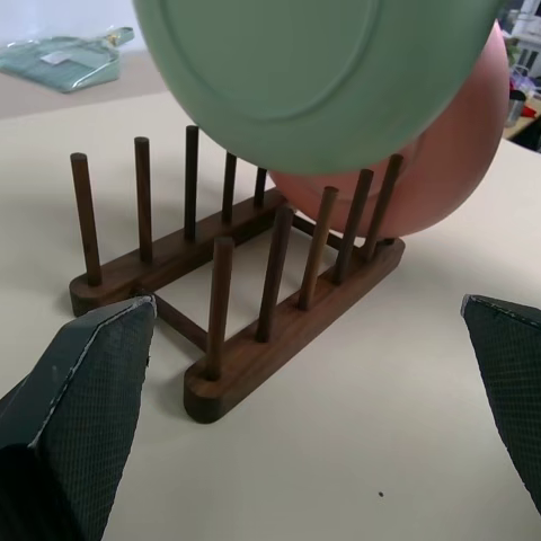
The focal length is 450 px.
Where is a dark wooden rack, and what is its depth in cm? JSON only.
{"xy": [237, 363], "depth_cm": 22.2}
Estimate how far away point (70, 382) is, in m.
0.064
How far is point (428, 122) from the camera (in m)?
0.209
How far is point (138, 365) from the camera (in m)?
0.090
